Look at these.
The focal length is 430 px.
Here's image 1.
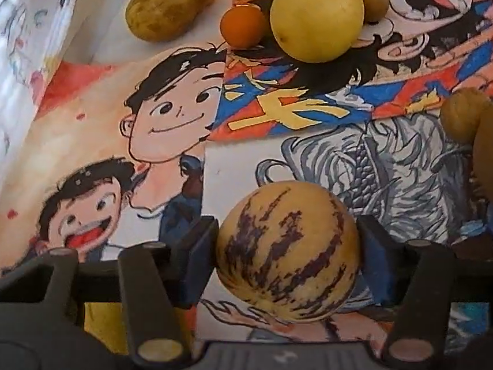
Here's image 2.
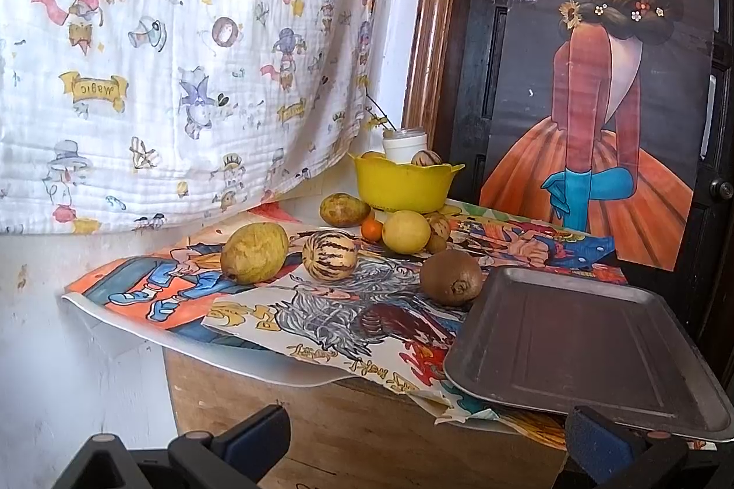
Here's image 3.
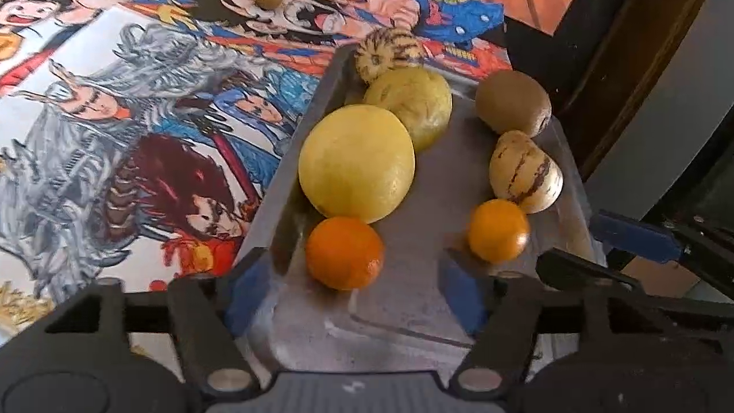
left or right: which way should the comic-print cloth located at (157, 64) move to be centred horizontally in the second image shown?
Right
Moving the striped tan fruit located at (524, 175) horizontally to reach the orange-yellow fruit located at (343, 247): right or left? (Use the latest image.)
Left
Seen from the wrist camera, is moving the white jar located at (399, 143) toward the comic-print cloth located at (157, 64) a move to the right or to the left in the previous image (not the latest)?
Left
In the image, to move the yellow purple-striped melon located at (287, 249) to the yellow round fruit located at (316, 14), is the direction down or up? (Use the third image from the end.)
Up
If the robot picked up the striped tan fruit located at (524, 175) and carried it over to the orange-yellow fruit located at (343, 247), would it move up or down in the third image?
Down
